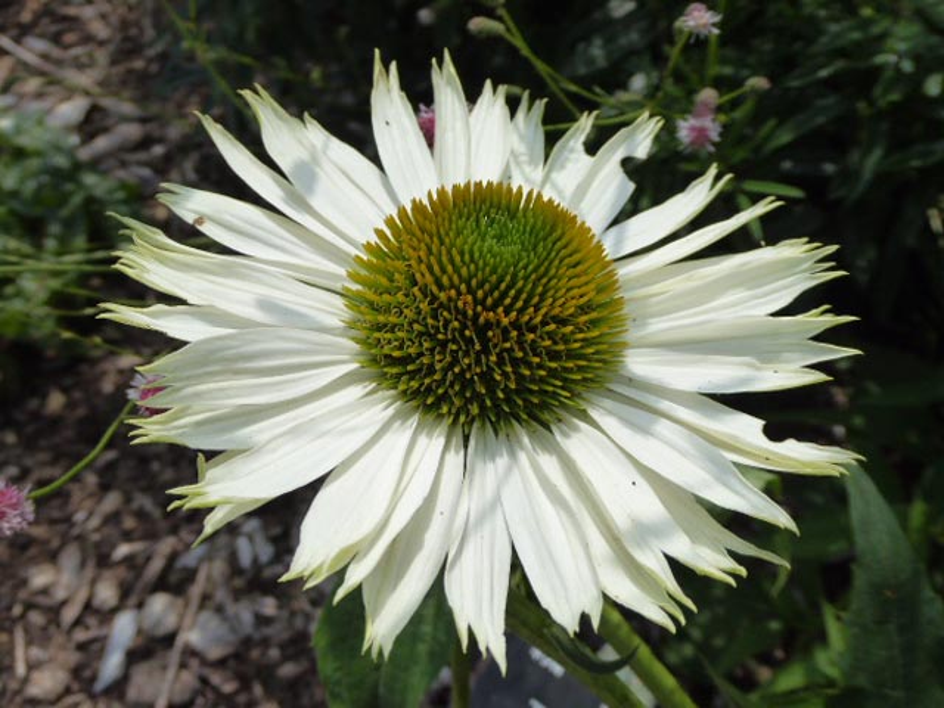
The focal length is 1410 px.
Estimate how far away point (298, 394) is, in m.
0.194
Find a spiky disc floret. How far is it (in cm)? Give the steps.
Pixel: (487, 306)
Edge pixels: (348, 273), (626, 332)
Size in pixels = sqrt((626 - 348)**2 + (332 - 273)**2) = 284 px
Actual size ~ 4.2 cm
Distance from the camera = focal length * actual size / size in pixels = 1410 * 4.2 / 284 = 20.9 cm
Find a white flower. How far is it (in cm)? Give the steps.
Pixel: (474, 362)
Edge pixels: (120, 267), (851, 456)
Size in pixels = sqrt((851 - 120)**2 + (456 - 267)**2) = 755 px
Actual size ~ 10.9 cm
Distance from the camera = focal length * actual size / size in pixels = 1410 * 10.9 / 755 = 20.4 cm
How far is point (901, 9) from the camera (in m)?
0.243
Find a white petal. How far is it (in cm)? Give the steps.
Pixel: (733, 431)
Edge pixels: (609, 384), (840, 472)
Size in pixels = sqrt((840 - 609)**2 + (472 - 384)**2) = 247 px
Actual size ~ 3.4 cm
Distance from the camera = focal length * actual size / size in pixels = 1410 * 3.4 / 247 = 19.4 cm
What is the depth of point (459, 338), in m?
0.205
